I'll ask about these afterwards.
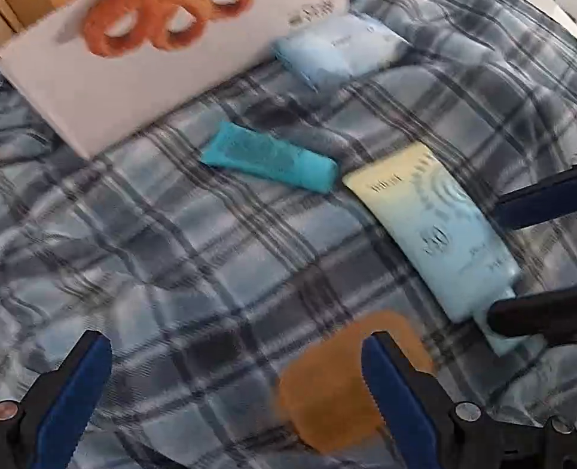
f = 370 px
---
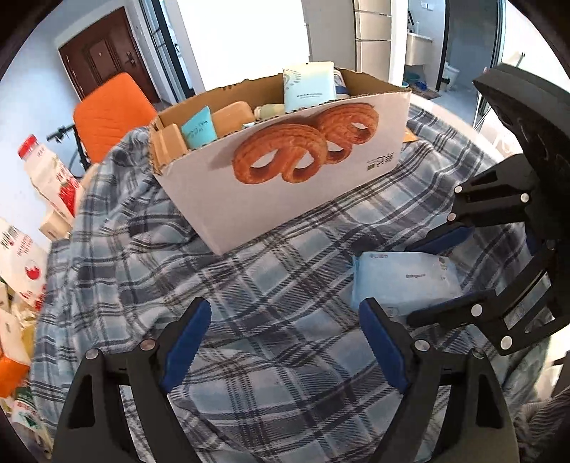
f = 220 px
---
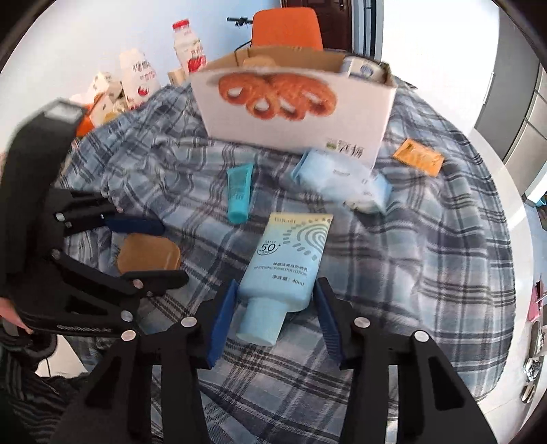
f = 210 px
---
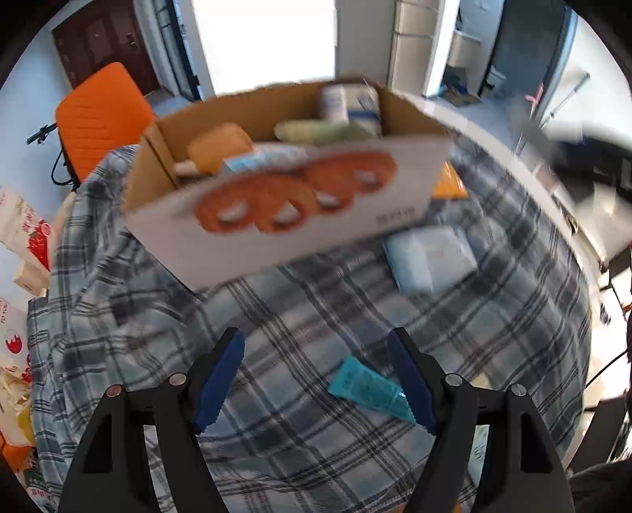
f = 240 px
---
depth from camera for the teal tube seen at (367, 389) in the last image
0.13 meters

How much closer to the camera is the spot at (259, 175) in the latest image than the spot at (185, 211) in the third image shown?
0.07 meters

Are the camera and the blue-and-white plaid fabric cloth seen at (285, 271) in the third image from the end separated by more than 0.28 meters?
no

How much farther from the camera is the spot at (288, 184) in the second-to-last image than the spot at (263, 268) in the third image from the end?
0.03 meters

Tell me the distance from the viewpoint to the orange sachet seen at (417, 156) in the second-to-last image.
0.19 meters

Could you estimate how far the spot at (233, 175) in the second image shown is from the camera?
0.13 meters

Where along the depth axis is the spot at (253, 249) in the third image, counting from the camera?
0.16 meters

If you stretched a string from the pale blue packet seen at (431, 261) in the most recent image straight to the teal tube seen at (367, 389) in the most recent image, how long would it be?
0.10 meters

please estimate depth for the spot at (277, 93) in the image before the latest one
0.16 meters

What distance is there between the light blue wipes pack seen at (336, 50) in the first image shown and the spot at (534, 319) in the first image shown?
0.18 meters

